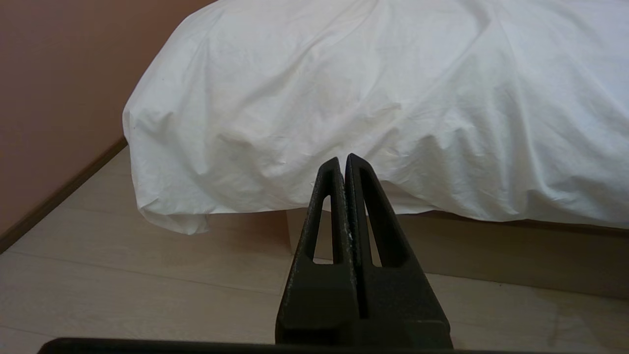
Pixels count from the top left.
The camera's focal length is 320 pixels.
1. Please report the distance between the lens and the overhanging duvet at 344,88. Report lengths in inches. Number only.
19.7
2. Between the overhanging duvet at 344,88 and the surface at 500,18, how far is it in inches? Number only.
10.6
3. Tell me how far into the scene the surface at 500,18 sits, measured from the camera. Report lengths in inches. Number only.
19.8
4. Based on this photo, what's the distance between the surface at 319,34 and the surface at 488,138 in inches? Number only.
12.4
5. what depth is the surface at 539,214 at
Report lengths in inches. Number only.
20.6
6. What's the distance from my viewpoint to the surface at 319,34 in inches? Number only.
21.1
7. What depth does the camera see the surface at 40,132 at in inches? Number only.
41.8
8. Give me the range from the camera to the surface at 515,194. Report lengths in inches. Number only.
19.8
